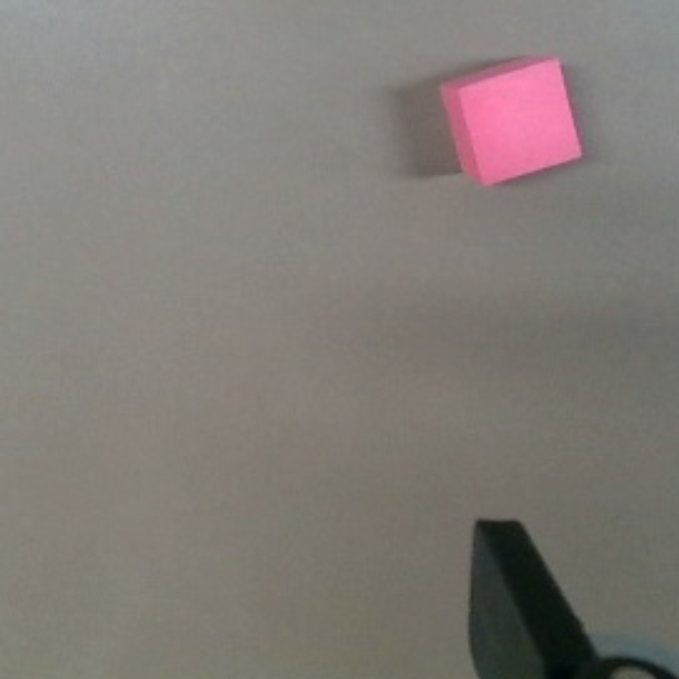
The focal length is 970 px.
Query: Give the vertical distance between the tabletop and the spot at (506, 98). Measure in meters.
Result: 0.059
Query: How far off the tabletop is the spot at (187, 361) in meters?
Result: 0.000
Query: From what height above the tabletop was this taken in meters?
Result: 0.615
